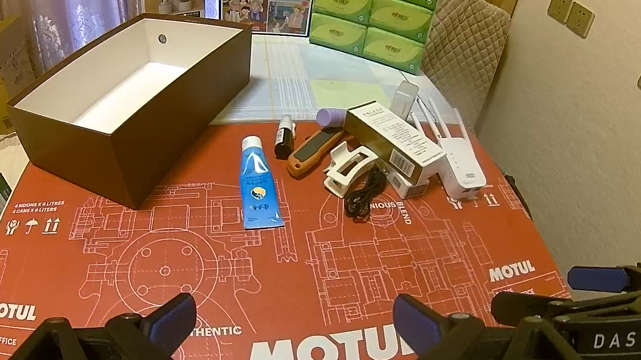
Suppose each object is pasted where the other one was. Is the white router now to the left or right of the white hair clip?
Left

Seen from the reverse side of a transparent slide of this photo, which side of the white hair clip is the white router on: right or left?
Left

